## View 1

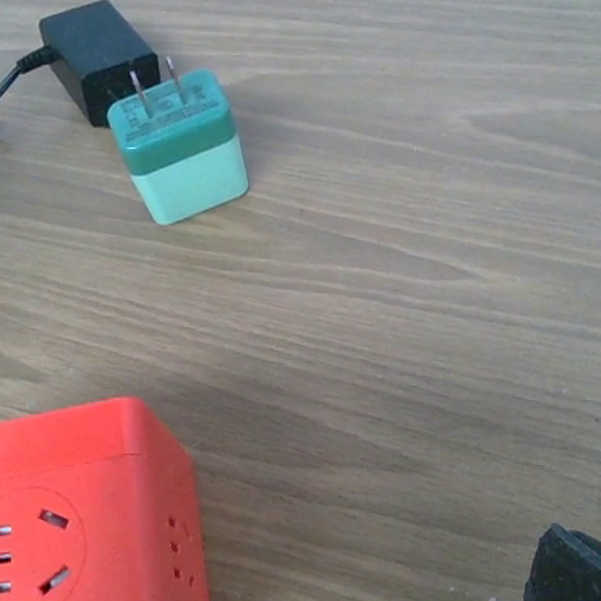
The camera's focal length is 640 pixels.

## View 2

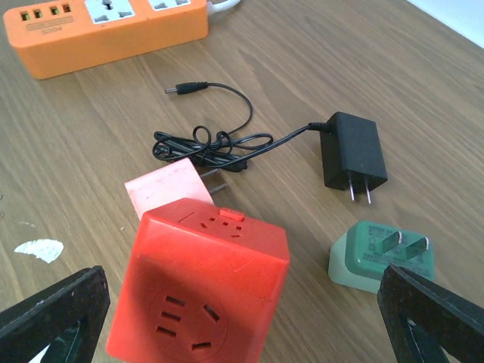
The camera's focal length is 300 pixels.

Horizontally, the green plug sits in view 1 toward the left.
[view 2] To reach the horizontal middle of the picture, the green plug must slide left.
